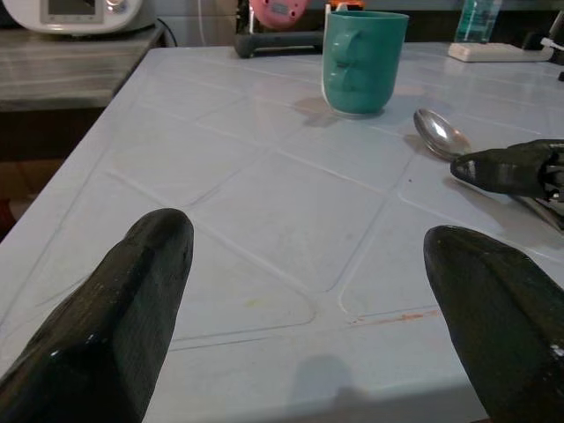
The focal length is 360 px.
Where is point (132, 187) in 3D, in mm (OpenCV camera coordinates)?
(-108, -17, 249)

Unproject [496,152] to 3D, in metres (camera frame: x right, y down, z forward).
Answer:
(0.141, -0.040, 0.239)

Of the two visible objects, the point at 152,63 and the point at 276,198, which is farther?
the point at 152,63

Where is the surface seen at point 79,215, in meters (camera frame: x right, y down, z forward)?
(-0.128, 0.002, 0.220)

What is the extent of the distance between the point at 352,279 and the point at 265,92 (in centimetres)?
32.9

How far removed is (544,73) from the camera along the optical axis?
1.929ft

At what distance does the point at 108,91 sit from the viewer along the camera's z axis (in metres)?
0.440

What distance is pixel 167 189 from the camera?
0.807 feet

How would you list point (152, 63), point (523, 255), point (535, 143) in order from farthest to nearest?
1. point (152, 63)
2. point (535, 143)
3. point (523, 255)

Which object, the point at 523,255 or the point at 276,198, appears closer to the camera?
the point at 523,255

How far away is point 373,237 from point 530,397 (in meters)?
0.147

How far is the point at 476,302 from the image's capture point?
7.5 centimetres

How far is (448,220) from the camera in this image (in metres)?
0.222

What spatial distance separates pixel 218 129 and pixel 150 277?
0.935 feet

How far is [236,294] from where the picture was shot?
169 mm

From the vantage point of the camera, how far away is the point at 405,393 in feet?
0.432

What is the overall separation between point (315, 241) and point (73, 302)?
15.1 centimetres

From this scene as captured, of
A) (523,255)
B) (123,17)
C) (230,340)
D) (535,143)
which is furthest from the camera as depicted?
(123,17)

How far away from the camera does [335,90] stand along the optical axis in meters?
0.353

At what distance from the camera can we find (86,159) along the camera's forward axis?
0.928 ft

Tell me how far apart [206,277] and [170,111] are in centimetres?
26.0

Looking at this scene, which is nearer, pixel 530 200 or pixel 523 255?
pixel 523 255

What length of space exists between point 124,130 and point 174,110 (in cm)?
6.6
